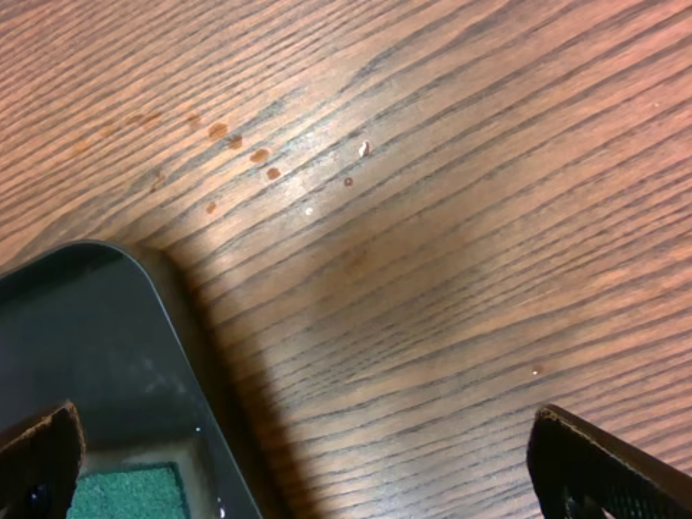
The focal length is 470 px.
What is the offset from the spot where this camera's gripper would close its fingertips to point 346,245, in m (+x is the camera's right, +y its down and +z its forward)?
(0.009, -0.040, 0.100)

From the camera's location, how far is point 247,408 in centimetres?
20.4

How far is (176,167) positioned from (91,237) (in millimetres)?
50

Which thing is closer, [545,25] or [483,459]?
[545,25]

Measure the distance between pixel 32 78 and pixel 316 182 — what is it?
0.130m

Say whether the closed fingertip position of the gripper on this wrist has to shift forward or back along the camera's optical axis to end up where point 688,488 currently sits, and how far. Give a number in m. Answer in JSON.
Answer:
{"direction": "back", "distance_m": 0.028}

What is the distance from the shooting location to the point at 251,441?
0.203m

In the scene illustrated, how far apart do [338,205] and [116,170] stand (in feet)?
0.315

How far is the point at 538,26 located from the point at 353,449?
187mm

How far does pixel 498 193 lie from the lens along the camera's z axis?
0.191 m

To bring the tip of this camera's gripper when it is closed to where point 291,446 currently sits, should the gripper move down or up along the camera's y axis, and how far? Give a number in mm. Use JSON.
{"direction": "down", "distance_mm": 49}

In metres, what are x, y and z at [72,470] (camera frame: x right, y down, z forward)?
(-0.055, 0.042, 0.088)

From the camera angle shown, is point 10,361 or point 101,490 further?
point 10,361

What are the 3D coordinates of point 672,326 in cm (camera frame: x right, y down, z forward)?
(12.9, 2.7, 19.8)

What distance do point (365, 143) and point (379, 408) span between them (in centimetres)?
11.2

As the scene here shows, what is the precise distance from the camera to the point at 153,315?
0.644 feet

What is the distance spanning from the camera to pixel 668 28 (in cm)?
18.3

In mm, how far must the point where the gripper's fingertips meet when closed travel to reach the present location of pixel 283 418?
118

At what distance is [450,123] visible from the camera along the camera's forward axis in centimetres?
18.8

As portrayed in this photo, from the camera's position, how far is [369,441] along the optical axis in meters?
0.206

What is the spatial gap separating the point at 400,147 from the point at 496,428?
0.125m

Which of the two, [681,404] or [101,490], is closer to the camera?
[101,490]

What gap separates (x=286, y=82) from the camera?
18.6 cm

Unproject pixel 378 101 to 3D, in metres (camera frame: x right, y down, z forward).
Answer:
(0.012, -0.063, 0.187)

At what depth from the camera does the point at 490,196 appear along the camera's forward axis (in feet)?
0.628
